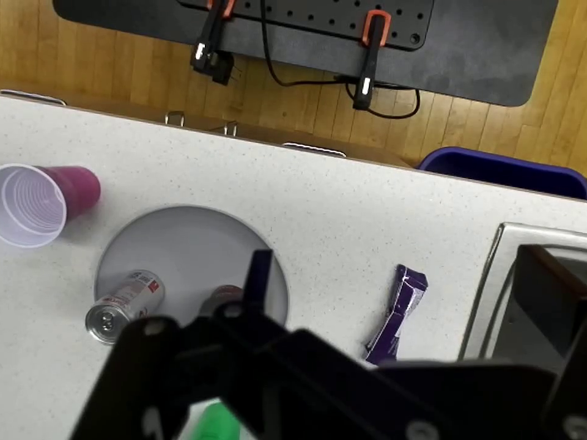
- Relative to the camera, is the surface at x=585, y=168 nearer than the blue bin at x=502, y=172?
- No
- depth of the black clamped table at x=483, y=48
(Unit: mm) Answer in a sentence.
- Looking through the camera, the black clamped table at x=483, y=48 is about 535 mm away.
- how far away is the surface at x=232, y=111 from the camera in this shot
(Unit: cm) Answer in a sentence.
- The camera is separated from the surface at x=232, y=111 by 141.3 cm.
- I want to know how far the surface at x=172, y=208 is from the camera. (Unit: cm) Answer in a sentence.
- The surface at x=172, y=208 has a depth from the camera of 58.6 cm.
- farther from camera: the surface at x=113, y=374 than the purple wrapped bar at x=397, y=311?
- No
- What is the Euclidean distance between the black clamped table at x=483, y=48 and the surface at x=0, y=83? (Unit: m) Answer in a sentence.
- A string stretched from the black clamped table at x=483, y=48 to the surface at x=0, y=83 would measure 1.477 m.
